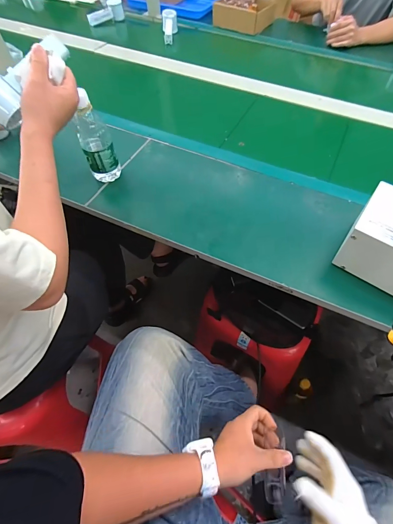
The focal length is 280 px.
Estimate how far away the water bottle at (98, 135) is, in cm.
56.5
